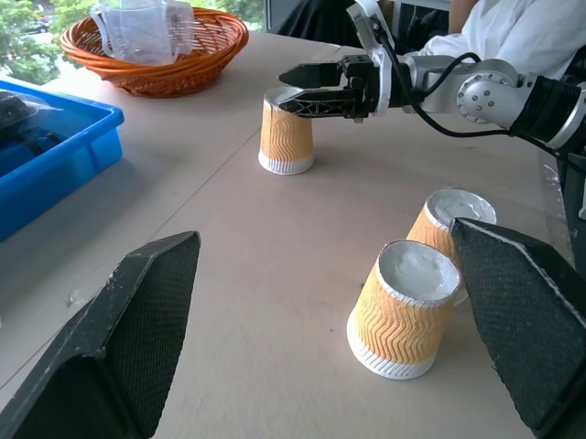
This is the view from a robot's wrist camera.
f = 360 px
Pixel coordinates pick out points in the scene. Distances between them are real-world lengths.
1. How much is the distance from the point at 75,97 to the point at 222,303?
29.2 cm
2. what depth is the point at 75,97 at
39.9 cm
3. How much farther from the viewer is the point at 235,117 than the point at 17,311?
23.5 cm
